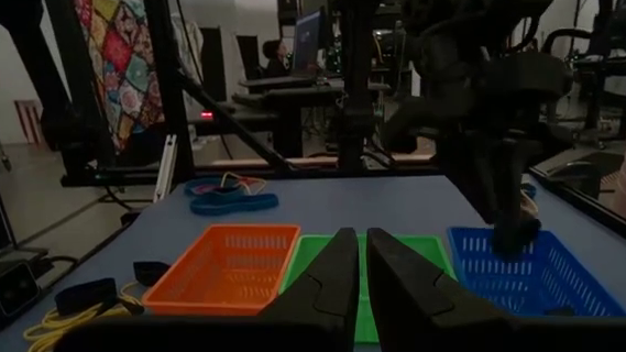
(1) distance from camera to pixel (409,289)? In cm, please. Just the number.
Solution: 7.0
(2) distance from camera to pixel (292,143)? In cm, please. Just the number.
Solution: 137.8
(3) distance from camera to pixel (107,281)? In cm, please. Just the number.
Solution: 40.0
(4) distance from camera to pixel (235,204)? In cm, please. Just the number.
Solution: 62.7
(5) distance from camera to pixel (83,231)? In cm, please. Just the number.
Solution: 262.3
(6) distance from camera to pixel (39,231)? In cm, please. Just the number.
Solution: 253.4
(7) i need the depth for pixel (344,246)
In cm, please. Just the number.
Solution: 9.0
